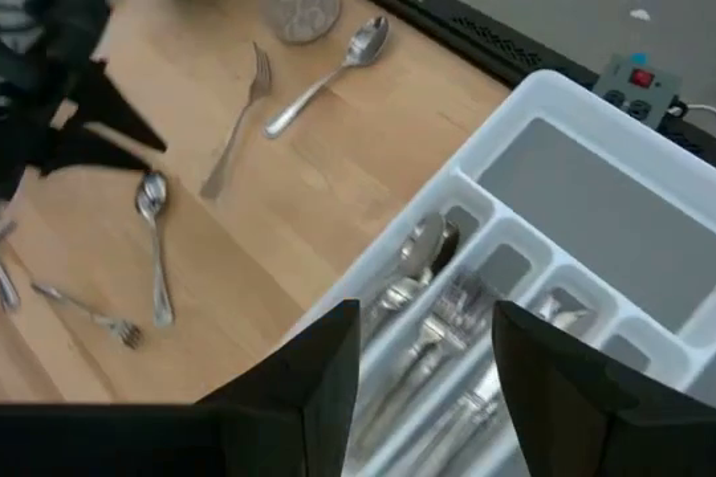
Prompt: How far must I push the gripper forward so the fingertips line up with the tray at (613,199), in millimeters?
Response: 278

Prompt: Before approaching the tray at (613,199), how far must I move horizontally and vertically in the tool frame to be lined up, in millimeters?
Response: 192 to the right, then 43 down

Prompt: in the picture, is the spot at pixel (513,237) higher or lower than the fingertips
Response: higher

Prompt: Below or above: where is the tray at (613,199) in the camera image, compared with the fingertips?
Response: above

